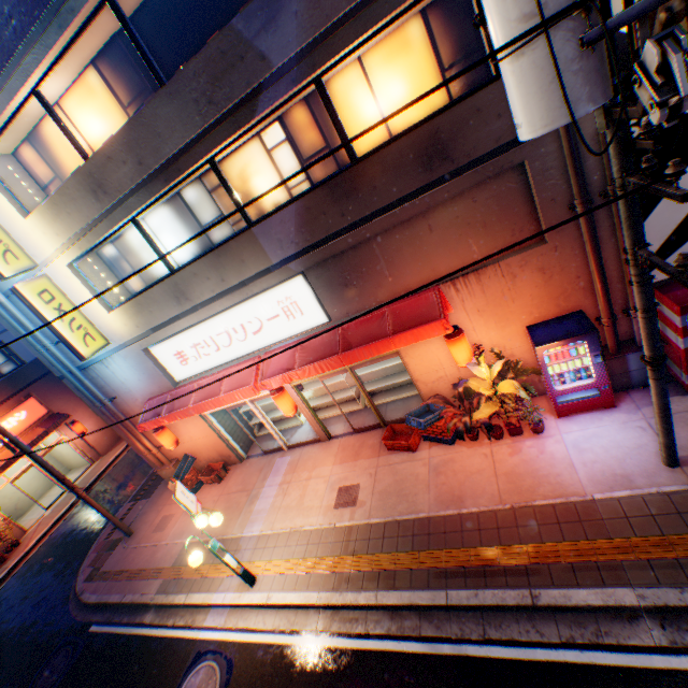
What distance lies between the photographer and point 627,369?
7.37 m

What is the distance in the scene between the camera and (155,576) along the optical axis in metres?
10.1

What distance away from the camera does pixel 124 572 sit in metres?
11.0

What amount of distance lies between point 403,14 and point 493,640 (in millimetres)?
10149

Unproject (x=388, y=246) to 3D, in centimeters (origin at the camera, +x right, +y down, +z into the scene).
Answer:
(101, -219, 775)

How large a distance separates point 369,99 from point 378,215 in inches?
91.1

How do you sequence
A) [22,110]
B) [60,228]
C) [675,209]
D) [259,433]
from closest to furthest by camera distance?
1. [675,209]
2. [22,110]
3. [60,228]
4. [259,433]

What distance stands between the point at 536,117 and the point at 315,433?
10.7 meters

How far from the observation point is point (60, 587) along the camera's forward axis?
1241cm

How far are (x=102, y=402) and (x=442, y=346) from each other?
39.3 ft

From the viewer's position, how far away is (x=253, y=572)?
8.51 metres

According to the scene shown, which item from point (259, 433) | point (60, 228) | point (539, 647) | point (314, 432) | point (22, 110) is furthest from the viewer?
point (259, 433)

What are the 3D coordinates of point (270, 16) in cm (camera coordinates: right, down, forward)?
(-125, -555, 583)

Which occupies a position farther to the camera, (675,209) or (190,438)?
(190,438)

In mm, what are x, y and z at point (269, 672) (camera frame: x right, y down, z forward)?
(-1447, 6362, 6664)

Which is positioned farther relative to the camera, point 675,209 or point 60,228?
point 60,228

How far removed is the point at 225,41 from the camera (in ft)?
20.1

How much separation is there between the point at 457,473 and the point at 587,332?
4061 mm

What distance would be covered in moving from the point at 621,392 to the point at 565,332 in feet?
7.29

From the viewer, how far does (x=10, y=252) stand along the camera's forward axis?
930 centimetres

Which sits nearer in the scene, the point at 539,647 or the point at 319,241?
the point at 539,647

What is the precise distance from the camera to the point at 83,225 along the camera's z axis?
347 inches

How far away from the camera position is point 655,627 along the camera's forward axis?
4.71 m
